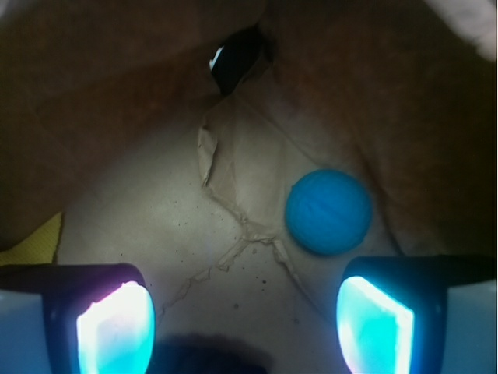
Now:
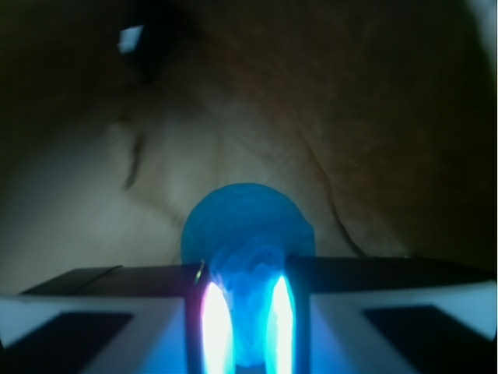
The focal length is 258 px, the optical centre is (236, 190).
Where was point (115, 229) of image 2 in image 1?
[189, 219]
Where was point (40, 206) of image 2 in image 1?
[130, 195]
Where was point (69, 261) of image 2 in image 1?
[150, 243]
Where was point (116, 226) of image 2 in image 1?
[190, 217]
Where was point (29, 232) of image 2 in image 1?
[120, 216]
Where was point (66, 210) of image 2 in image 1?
[151, 200]
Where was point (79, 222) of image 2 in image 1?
[161, 211]
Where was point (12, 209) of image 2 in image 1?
[107, 196]
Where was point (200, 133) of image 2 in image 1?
[266, 142]
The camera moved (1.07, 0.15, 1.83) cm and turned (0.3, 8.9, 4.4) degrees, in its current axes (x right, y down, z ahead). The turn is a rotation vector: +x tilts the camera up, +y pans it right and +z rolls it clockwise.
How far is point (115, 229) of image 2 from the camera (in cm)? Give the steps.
In image 1: (189, 219)
Lens distortion: small
With the camera's turn undone = (189, 219) rotated by (-0.3, -8.9, -4.4) degrees = (149, 227)
Shift in x = 149 - 115 = 34 px
Pixels from centre = 149 - 236 = -87 px
Depth = (focal length * move right - pixels from centre * move ahead) / shift = (258 * 1.07 - (-87) * 1.83) / 34 = (276.06 - (-159.21)) / 34 = 435.27 / 34 = 12.8 cm
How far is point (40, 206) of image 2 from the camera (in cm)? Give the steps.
In image 1: (130, 195)
Lens distortion: too large to triangulate
Depth by eye ~ 11.3 cm
